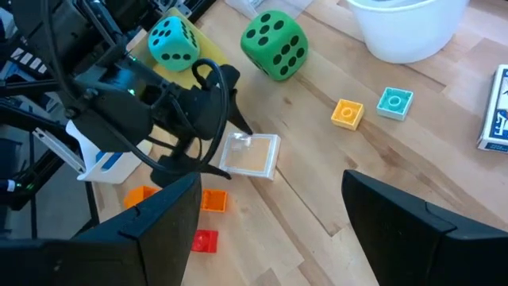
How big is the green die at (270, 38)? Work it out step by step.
Physical size ≈ 10.4 cm
Edges: (251, 22), (301, 65)
Apparent size = √((301 − 251)² + (65 − 22)²) = 66 px
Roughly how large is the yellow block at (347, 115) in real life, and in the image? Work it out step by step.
Physical size ≈ 3.7 cm
Edges: (343, 127), (352, 101)
Apparent size = √((352 − 343)² + (127 − 101)²) = 28 px
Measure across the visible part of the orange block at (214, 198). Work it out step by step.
Physical size ≈ 3.1 cm
Edges: (213, 210), (215, 190)
Apparent size = √((215 − 213)² + (210 − 190)²) = 20 px
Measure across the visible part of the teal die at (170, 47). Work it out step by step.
Physical size ≈ 9.8 cm
Edges: (157, 61), (190, 28)
Apparent size = √((190 − 157)² + (61 − 28)²) = 47 px
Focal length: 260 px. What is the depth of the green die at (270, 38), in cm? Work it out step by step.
Depth = focal length × physical size / apparent size = 260 × 10.4 / 66 = 41.0 cm
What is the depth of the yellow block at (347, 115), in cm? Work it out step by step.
Depth = focal length × physical size / apparent size = 260 × 3.7 / 28 = 34.4 cm
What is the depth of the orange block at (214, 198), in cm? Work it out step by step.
Depth = focal length × physical size / apparent size = 260 × 3.1 / 20 = 40.3 cm
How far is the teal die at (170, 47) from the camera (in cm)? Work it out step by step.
Depth = focal length × physical size / apparent size = 260 × 9.8 / 47 = 54.2 cm
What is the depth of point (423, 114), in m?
0.32
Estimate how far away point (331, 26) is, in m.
0.43
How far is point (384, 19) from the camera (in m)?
0.28
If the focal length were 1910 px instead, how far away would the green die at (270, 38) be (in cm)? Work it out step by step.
Depth = focal length × physical size / apparent size = 1910 × 10.4 / 66 = 301.0 cm
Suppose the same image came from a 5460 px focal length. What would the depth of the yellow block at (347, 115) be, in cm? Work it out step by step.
Depth = focal length × physical size / apparent size = 5460 × 3.7 / 28 = 721.5 cm
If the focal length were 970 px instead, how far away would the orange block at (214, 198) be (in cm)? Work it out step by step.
Depth = focal length × physical size / apparent size = 970 × 3.1 / 20 = 150.3 cm
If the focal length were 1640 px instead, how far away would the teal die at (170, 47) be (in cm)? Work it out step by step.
Depth = focal length × physical size / apparent size = 1640 × 9.8 / 47 = 342.0 cm
